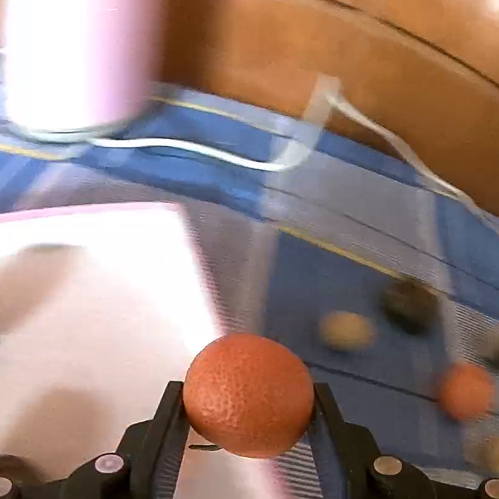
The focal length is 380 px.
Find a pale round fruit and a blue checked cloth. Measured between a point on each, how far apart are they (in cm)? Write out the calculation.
Pale round fruit: pixel (346, 330), depth ≈ 21.9 cm
Blue checked cloth: pixel (373, 245), depth ≈ 31.2 cm
Gap across the image ≈ 8.0 cm
Depth gap = 31.2 − 21.9 = 9.3 cm
Distance = √(gap across the image² + depth gap²) = √(8.0² + 9.3²) = 12.3 cm
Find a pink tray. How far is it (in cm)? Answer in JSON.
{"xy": [47, 263], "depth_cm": 20.4}
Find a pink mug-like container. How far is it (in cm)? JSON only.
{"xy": [83, 11], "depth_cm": 20.7}
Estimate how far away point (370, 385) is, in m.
0.222
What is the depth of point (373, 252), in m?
0.305
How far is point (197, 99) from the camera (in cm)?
38.7
